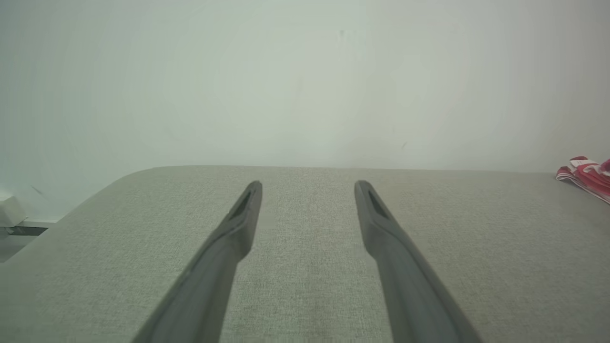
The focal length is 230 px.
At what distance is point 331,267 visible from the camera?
0.763ft

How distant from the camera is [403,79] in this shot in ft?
1.764

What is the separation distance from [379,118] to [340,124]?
98 mm

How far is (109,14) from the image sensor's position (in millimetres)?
464

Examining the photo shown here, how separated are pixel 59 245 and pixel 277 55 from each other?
50.1cm

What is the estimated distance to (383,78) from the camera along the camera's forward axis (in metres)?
0.537

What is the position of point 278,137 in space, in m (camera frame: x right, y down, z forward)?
(-0.068, -0.114, 0.598)

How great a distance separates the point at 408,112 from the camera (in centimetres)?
57.2

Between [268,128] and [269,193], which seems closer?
[269,193]

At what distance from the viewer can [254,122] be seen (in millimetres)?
579

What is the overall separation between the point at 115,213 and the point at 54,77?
19.09 inches

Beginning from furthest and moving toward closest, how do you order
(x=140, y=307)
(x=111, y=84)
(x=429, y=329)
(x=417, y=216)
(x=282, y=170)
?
(x=111, y=84), (x=282, y=170), (x=417, y=216), (x=140, y=307), (x=429, y=329)

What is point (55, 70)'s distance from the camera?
1.645 feet

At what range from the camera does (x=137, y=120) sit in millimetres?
566

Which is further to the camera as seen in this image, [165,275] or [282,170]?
[282,170]

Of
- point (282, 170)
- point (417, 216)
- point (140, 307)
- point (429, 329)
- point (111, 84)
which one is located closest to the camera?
point (429, 329)

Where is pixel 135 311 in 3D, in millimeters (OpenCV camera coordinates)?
(-148, 113, 193)

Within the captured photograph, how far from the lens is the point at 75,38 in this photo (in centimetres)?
47.8

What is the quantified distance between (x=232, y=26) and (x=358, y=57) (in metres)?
0.283

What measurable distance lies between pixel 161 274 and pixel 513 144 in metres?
0.835

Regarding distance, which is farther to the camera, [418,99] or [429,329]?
[418,99]

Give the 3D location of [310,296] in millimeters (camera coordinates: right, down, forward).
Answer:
(5, 103, 207)

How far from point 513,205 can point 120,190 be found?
62.6 centimetres
